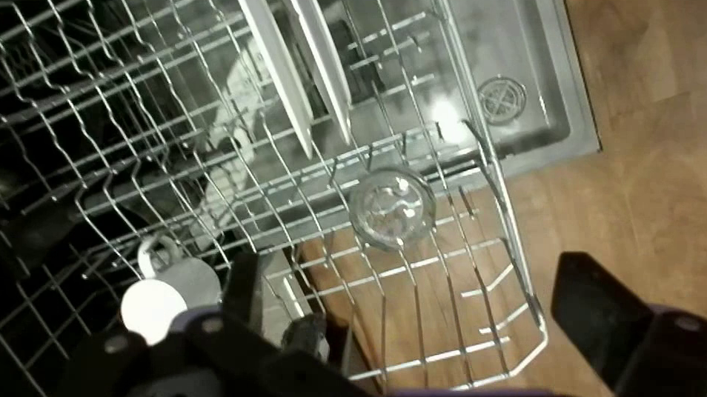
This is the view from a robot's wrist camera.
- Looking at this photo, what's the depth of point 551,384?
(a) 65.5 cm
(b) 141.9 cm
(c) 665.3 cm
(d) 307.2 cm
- (b) 141.9 cm
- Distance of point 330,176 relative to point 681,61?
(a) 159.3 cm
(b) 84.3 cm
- (b) 84.3 cm
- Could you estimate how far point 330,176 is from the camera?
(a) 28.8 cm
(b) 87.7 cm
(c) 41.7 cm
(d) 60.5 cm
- (d) 60.5 cm
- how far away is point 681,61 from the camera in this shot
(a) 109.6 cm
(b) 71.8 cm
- (a) 109.6 cm
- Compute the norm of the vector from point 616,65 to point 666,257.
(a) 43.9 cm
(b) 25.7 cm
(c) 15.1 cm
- (a) 43.9 cm
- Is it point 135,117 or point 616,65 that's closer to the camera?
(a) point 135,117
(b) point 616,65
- (a) point 135,117
